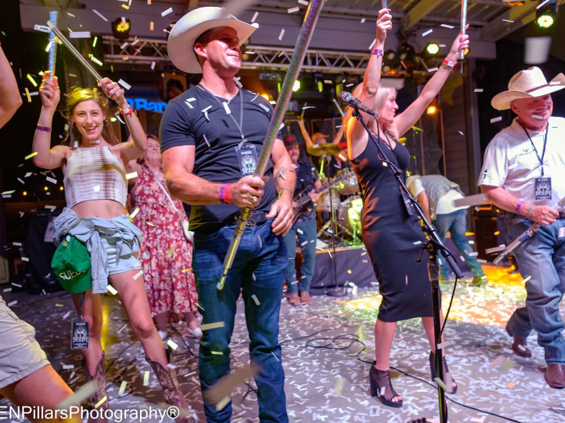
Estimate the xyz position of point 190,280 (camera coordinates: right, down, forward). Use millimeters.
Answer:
(-809, 609, 3956)

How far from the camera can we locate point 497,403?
2.30 m

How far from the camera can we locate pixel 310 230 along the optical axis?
5.11 m

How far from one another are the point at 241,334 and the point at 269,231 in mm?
2233

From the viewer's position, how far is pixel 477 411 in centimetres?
221

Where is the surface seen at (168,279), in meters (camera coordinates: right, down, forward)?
(-0.98, 0.58, 3.84)

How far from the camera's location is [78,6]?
6.68 metres

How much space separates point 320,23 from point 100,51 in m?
3.93

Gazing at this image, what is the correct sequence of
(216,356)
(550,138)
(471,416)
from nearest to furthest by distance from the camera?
(216,356) → (471,416) → (550,138)

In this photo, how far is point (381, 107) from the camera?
2.45 m

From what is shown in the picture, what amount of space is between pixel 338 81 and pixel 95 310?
23.6 feet

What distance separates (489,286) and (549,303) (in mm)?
2930

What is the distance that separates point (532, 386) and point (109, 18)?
7378 mm

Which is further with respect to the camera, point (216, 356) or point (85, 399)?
point (85, 399)

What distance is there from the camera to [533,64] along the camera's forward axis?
8.12m

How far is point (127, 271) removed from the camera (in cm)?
232

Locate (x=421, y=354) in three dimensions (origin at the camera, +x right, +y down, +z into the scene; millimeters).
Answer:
(953, 985, 3082)

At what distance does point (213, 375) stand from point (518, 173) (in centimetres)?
211

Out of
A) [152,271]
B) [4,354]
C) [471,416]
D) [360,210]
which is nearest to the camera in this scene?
[4,354]

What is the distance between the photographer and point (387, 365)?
2.43 m

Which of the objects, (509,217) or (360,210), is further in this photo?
(360,210)

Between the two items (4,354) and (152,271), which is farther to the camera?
(152,271)

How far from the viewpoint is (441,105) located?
33.8ft
